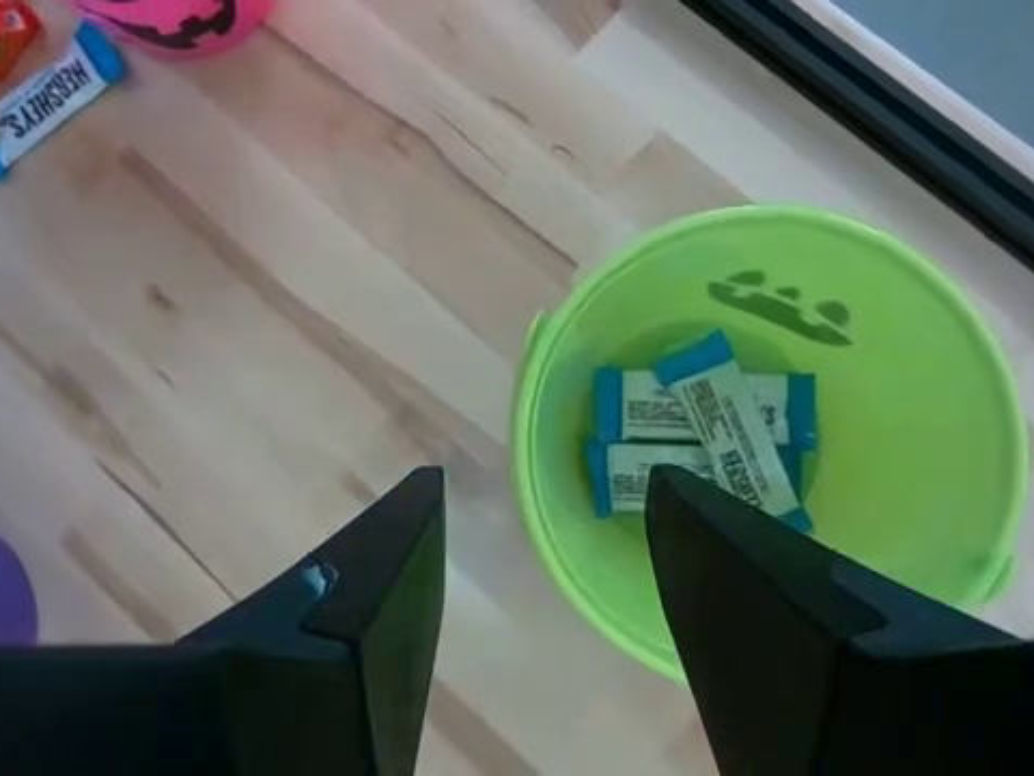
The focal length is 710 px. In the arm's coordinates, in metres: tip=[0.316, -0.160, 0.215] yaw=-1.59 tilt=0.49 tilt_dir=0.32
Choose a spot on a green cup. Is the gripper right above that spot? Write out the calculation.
Green cup: pixel (834, 305)
Spot straight below the gripper: (606, 474)
Error right in the picture ≈ 0.083 m
Error up in the picture ≈ 0.062 m
Picture right, in the arm's axes = (cos(yaw), sin(yaw)) = (cos(-1.59), sin(-1.59)) = (-0.019, -1.000)
Picture up, in the arm's axes = (-sin(yaw), cos(yaw)) = (1.000, -0.019)
Move = error right · picture right + error up · picture up = 0.083 · (-0.019, -1.000) + 0.062 · (1.000, -0.019) = (0.060, -0.084) m
Goal = tip + move = (0.316, -0.160) + (0.060, -0.084) = (0.376, -0.244) m
Length of the move = √(0.060² + (-0.084)²) = 0.103 m
Lined up (within 0.02 m)? 0.103 ≥ 0.02, so no
